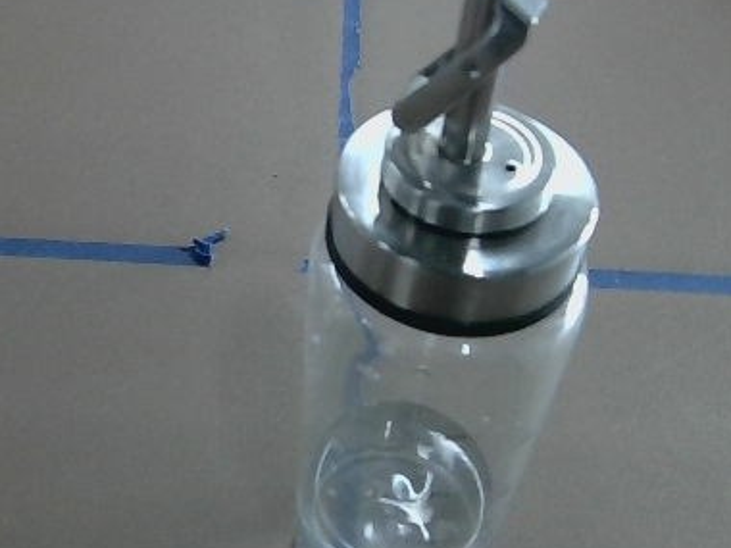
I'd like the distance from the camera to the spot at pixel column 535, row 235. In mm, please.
166 millimeters
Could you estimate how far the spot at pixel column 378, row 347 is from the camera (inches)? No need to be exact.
7 inches
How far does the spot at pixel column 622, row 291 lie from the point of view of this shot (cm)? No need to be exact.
38 centimeters
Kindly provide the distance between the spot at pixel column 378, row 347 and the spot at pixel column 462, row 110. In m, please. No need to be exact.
0.05 meters
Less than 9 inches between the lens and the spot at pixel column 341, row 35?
nope
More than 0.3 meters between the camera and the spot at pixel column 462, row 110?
nope
